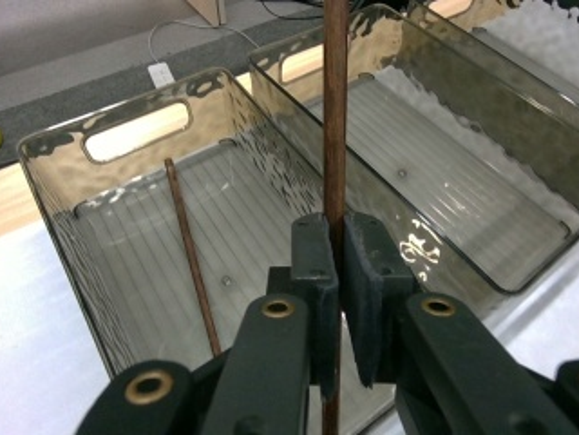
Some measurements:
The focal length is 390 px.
Prompt: Is the spot at pixel (138,258) further back in the scene than the stick located at (335,127)? (Y/N)
Response: Y

Prompt: How far is the spot at pixel (520,247) from where the picture was taken?
Response: 30.6 cm

Prompt: Estimate the depth separation of the spot at pixel (509,260) relative to the spot at pixel (384,209).
Response: 4.0 cm

Prompt: i need the depth for the spot at pixel (225,46)
Response: 160.9 cm

Prompt: Tell me which of the spot at pixel (138,20) and the spot at pixel (543,303) is more distant from the lens.
Response: the spot at pixel (138,20)

Prompt: Say how far the stick located at (335,127) is from the spot at pixel (520,247).
Response: 28.0 cm

